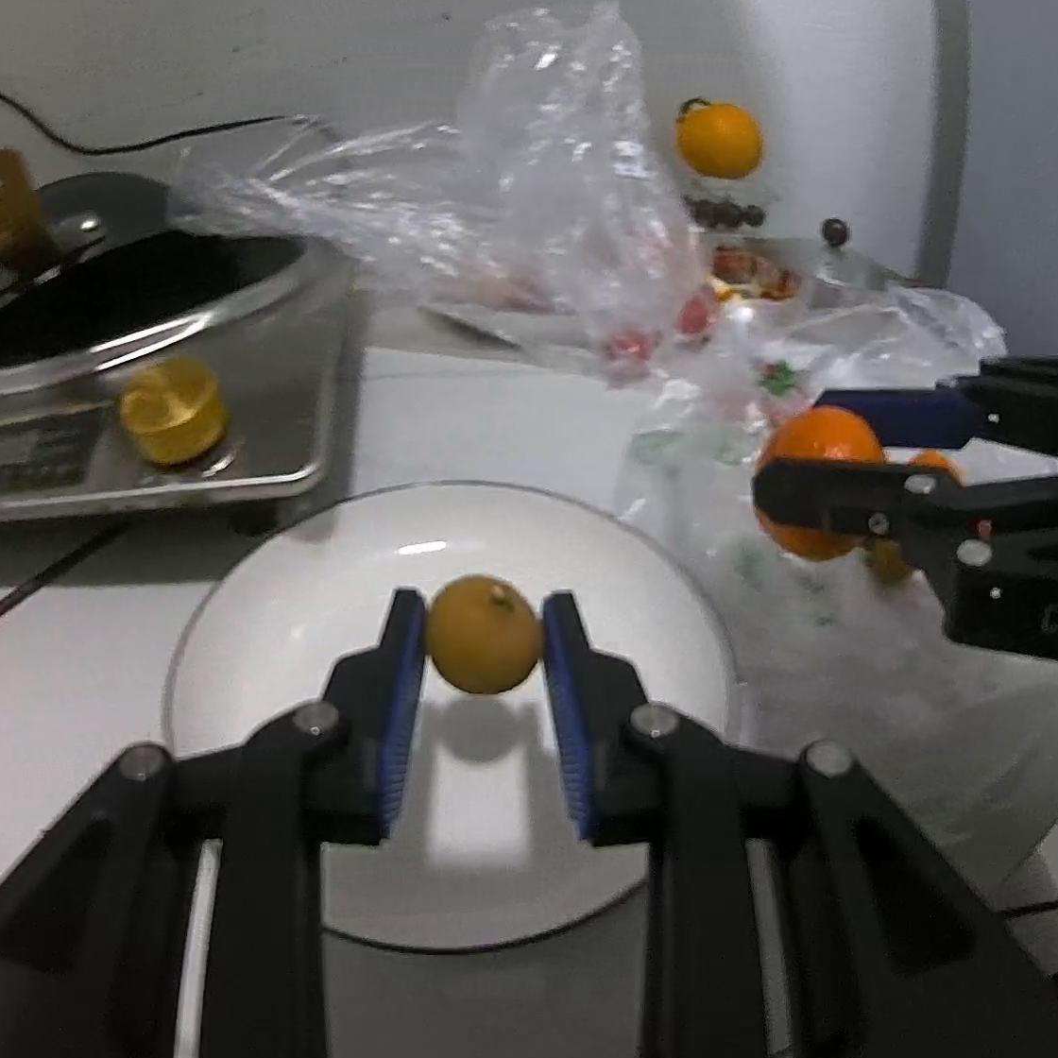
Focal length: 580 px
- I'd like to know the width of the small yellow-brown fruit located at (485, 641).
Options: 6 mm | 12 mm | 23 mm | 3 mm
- 23 mm
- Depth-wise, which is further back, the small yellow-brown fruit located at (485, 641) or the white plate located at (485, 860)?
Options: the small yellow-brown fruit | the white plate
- the white plate
